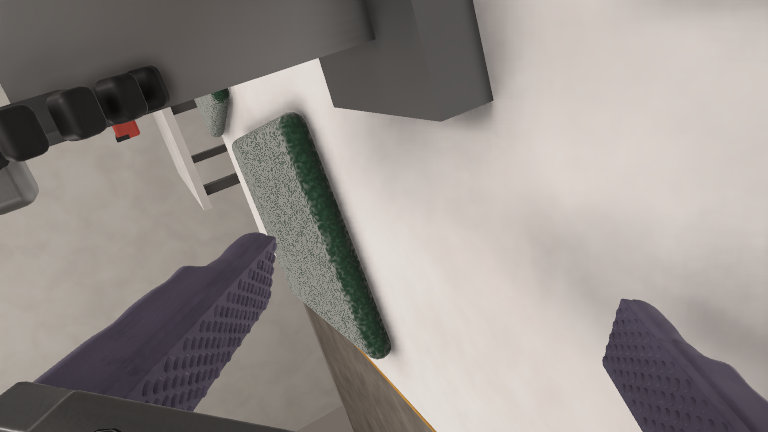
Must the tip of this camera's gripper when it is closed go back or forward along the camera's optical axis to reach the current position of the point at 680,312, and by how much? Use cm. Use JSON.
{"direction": "forward", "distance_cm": 3.0}

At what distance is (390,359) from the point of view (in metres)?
0.647

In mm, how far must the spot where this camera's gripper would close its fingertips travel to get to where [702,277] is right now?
94

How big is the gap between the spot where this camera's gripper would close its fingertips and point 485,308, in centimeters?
19.1

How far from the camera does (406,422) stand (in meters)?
4.426

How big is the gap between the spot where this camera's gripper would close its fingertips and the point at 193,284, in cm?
8.1

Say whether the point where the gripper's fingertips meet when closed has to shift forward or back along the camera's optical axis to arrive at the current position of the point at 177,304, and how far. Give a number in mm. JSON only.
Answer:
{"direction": "back", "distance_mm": 60}

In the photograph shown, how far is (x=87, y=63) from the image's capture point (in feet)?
0.755

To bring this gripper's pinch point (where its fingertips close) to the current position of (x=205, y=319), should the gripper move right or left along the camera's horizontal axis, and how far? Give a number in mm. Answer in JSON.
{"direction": "left", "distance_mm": 58}

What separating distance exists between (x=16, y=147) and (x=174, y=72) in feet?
0.252

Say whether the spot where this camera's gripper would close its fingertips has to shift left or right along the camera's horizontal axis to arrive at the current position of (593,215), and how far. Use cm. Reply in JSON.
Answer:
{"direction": "right", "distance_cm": 6.9}

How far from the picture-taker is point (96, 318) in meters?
5.897

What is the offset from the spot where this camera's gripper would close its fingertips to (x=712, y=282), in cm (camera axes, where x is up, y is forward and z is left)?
(0.5, 1.1, -9.5)

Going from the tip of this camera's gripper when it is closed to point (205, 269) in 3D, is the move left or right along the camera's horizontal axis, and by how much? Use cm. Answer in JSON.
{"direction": "left", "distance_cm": 6.4}

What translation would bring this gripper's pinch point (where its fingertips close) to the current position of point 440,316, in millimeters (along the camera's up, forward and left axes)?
(-52, 262, -27)

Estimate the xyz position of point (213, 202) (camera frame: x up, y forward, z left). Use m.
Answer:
(0.148, 6.153, 1.869)

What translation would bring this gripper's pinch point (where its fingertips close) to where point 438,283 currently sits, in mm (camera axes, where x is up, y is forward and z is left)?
(-23, 238, -23)

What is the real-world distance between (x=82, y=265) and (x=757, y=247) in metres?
6.427

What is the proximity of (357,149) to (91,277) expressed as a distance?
6151 millimetres

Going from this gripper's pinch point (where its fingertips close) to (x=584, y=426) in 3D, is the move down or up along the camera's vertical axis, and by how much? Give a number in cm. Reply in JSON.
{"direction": "down", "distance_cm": 8.9}
